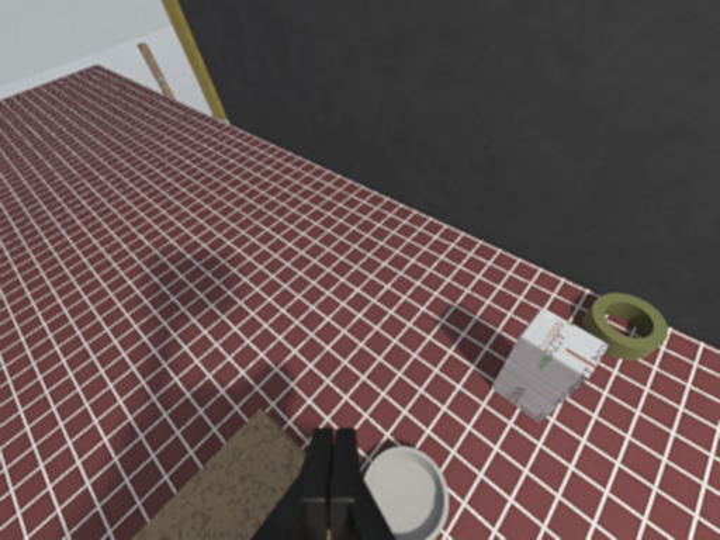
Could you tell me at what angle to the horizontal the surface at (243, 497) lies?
0°
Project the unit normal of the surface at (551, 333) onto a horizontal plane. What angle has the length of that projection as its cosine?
90°
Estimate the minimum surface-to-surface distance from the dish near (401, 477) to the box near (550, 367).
0.071 m
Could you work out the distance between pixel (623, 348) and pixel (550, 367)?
0.105 m
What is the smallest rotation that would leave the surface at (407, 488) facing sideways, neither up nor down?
90°
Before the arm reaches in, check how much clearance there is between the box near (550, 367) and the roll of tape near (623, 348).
0.057 m
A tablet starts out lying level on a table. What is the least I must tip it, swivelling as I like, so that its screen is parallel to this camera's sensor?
40°
